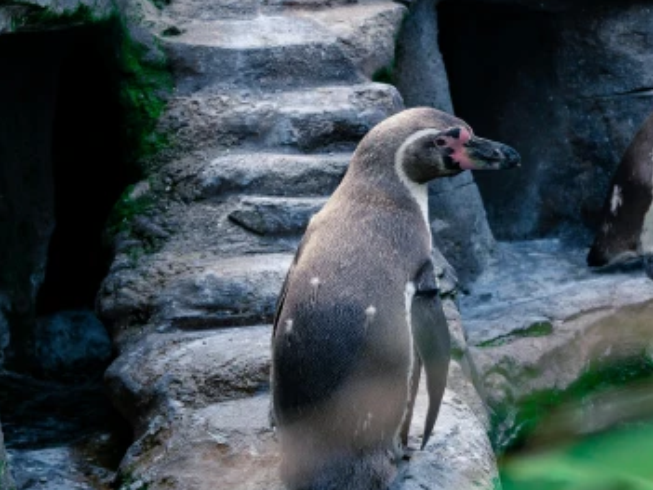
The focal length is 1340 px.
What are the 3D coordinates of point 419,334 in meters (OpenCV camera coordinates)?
(0.23, 0.22, 3.33)

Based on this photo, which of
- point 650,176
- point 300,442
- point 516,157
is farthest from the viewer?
point 650,176

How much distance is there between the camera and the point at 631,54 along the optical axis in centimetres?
673

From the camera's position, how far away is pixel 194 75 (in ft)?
16.5

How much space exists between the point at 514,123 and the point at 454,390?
365 cm

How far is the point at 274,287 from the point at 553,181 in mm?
3290

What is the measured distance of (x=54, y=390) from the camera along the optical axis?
5.05 meters

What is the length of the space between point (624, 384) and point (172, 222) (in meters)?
2.19

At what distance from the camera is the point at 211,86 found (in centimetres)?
500

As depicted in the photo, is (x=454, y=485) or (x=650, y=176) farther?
(x=650, y=176)

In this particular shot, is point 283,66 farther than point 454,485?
Yes

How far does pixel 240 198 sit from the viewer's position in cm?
459

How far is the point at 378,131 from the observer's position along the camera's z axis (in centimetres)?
371

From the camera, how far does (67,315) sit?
5918 millimetres

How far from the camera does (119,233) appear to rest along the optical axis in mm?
4694

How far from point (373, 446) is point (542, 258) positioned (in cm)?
367

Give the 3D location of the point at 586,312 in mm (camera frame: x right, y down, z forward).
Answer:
(1124, 289, 5714)

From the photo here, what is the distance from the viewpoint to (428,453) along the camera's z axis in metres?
3.48

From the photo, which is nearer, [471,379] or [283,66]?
[471,379]

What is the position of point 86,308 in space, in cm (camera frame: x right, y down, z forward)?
(-108, 29, 608)

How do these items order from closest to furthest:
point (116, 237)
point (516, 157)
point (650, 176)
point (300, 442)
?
1. point (300, 442)
2. point (516, 157)
3. point (116, 237)
4. point (650, 176)

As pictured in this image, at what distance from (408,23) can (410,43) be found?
103mm

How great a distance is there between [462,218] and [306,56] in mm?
1470
